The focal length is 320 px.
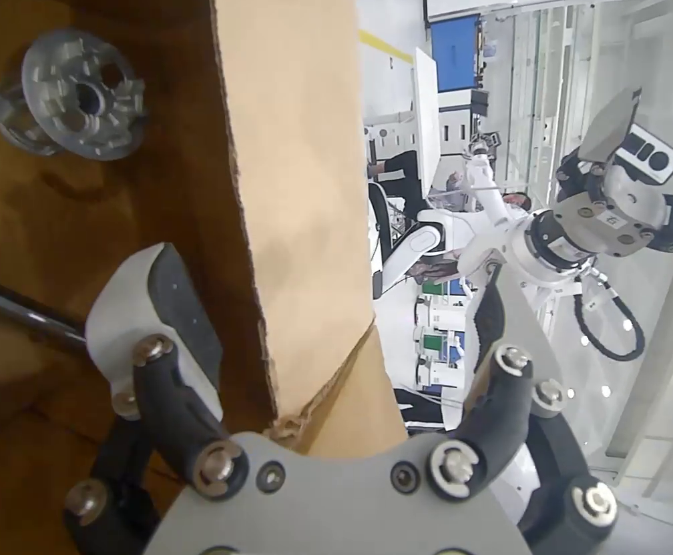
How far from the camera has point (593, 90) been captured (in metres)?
6.34

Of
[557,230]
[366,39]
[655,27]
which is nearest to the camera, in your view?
[557,230]

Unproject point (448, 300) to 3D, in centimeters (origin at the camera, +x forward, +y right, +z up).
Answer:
(719.5, 251.8, -51.5)

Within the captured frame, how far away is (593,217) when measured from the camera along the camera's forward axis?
24.1cm

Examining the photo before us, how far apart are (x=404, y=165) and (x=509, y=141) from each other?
6917mm

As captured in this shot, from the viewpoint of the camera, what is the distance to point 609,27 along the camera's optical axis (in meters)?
5.62

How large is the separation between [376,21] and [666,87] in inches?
249.57

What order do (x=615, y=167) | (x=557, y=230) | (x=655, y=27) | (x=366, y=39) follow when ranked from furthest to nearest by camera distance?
1. (x=655, y=27)
2. (x=366, y=39)
3. (x=557, y=230)
4. (x=615, y=167)

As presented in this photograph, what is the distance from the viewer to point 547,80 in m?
6.57

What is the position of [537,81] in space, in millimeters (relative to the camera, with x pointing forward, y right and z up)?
(6695, 4586, 4454)

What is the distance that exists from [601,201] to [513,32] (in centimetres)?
888.8

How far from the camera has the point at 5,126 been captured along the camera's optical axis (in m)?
0.15

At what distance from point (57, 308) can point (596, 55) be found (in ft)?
30.68

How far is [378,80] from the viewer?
3.08m

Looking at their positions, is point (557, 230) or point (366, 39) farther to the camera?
point (366, 39)

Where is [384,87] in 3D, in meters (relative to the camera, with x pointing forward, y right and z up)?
(3.268, 0.516, 2.057)

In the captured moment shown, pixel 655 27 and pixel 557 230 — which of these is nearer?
pixel 557 230

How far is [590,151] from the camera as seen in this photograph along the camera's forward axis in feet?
0.69

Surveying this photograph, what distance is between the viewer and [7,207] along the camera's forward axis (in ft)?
0.53

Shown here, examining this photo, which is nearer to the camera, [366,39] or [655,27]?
[366,39]

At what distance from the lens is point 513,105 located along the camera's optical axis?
7.11 meters

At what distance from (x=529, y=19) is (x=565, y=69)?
136.6 cm

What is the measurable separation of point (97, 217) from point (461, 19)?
26.414 ft
